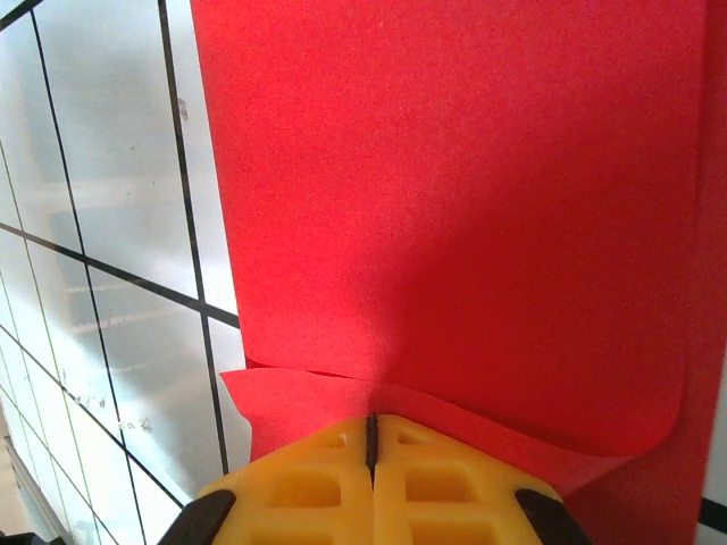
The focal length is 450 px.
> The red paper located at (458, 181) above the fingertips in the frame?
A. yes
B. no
A. yes
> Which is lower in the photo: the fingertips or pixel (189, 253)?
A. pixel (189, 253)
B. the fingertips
B. the fingertips
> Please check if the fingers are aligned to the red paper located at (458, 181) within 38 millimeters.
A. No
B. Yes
A. No
